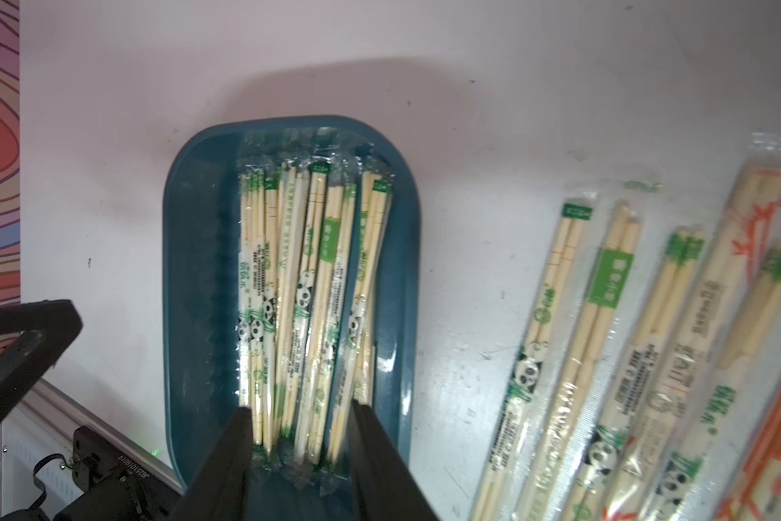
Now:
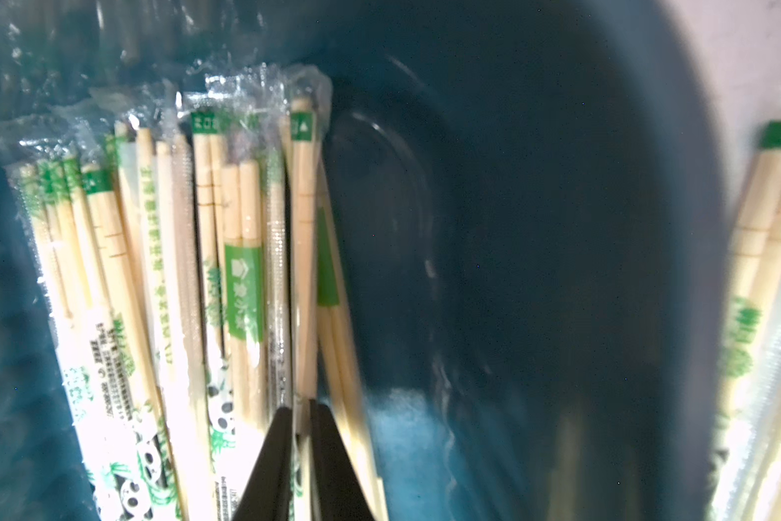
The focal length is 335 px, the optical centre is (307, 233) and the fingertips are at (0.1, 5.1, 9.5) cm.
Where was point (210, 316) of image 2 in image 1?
[306, 250]
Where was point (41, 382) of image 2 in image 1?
[228, 267]
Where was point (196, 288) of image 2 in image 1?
[301, 236]
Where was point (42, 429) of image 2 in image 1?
[223, 289]
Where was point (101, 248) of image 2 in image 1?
[266, 212]
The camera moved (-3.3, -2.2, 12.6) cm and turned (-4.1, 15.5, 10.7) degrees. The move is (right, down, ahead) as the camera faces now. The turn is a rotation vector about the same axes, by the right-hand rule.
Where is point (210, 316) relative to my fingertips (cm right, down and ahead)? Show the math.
Same point in image 1: (306, 250)
Lens distortion: small
With the camera's turn undone = (306, 250) rotated by (4.1, -15.5, -10.7) degrees = (215, 235)
Shift in y = 235 - 316 = -81 px
Pixels from centre = 235 - 233 = 2 px
Depth = (focal length * move down - pixels from centre * move ahead) / shift = (335 * (-2.2) - 2 * 12.6) / (-81) = (-737 - 25.2) / (-81) = -762.2 / (-81) = 9.4 cm
Right of the camera = (x - centre x) * depth / focal length = (210 - 307) * 9.4 / 335 = -2.7 cm
Down from the camera = (y - centre y) * depth / focal length = (316 - 233) * 9.4 / 335 = 2.3 cm
From the fingertips = (right, down, depth) - fingertips = (-2.7, 2.3, 9.4) - (0.1, 5.1, 9.5) = (-2.8, -2.8, -0.1) cm
Would the fingertips close on that exact spot? no
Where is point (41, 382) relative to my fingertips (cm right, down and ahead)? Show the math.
Same point in image 1: (228, 267)
Lens distortion: small
With the camera's turn undone = (228, 267) rotated by (4.1, -15.5, -10.7) degrees = (131, 270)
Shift in y = 270 - 382 = -112 px
Pixels from centre = 270 - 233 = 37 px
Depth = (focal length * move down - pixels from centre * move ahead) / shift = (335 * (-2.2) - 37 * 12.6) / (-112) = (-737 - 466.2) / (-112) = -1203.2 / (-112) = 10.7 cm
Right of the camera ≈ -8.5 cm
Down from the camera ≈ 4.5 cm
From the fingertips = (right, down, depth) - fingertips = (-8.5, 4.5, 10.7) - (0.1, 5.1, 9.5) = (-8.6, -0.6, 1.2) cm
Would the fingertips close on that exact spot? no
